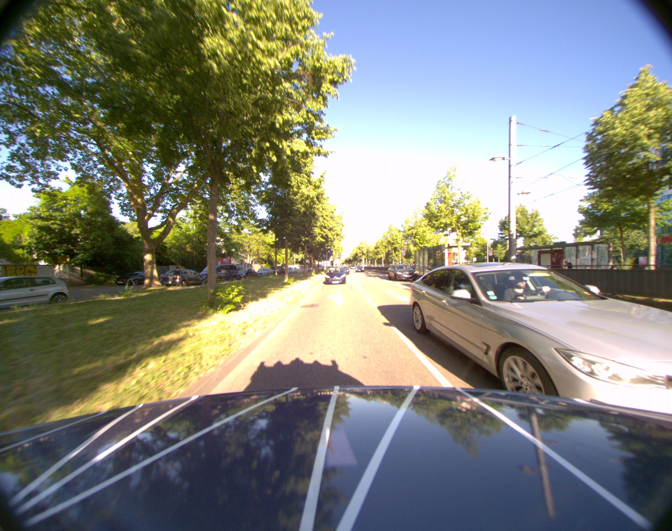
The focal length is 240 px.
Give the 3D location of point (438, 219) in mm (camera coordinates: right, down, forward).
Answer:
(7033, -3344, 16428)

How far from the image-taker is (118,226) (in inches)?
940

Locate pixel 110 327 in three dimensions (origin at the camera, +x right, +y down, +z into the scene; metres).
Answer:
(-5.75, 1.49, 5.99)

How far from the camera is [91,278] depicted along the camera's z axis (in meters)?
22.9

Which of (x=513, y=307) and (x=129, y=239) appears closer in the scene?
(x=513, y=307)

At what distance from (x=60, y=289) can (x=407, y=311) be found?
15.5 meters

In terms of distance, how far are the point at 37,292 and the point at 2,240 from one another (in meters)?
23.6

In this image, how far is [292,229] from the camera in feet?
50.1

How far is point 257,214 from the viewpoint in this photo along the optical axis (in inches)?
728

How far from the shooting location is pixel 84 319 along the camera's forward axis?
6702 mm

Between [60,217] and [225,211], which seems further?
[60,217]

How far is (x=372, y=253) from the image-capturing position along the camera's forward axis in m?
56.8

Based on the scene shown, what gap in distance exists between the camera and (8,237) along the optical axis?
19922 mm

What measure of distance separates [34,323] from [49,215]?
2168 cm

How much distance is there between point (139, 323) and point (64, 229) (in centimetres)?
2499

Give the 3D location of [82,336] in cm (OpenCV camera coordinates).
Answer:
(-556, 149, 514)

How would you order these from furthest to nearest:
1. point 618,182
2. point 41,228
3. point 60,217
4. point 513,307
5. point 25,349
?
point 60,217 → point 41,228 → point 618,182 → point 25,349 → point 513,307

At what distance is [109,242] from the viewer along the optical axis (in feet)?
70.1

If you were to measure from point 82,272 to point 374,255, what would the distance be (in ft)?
152

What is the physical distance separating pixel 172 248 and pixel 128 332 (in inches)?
1437

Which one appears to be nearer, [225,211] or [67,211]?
[225,211]

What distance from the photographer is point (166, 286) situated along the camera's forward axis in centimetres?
1755

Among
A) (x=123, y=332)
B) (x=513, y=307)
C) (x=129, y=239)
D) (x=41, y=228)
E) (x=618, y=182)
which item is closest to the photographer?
(x=513, y=307)
